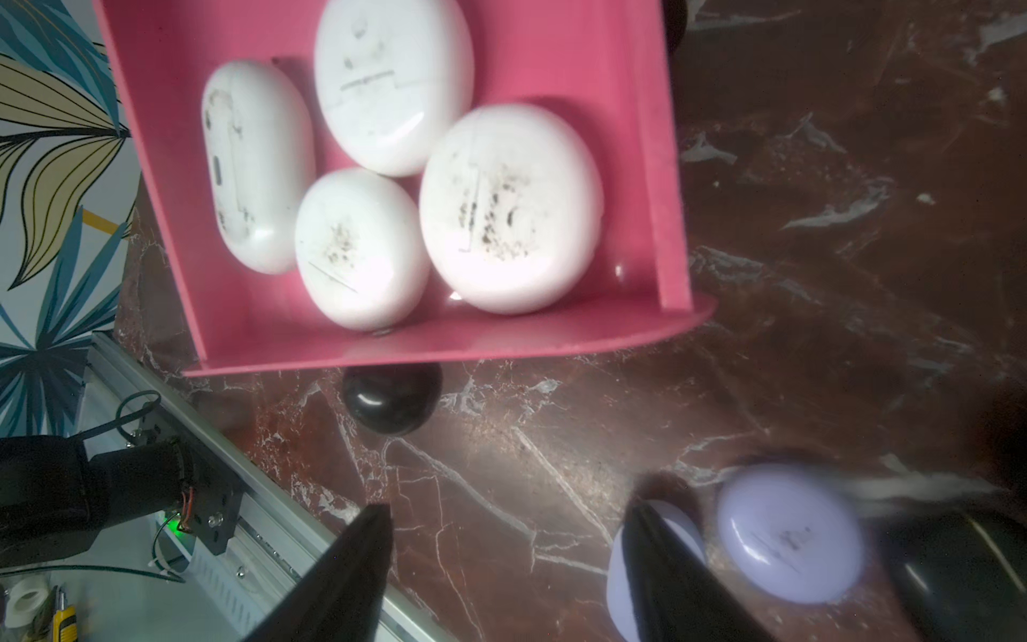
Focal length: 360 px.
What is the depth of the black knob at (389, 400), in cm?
10.2
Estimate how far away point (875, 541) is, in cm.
15.0
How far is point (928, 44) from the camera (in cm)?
14.7
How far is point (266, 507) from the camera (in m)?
0.33
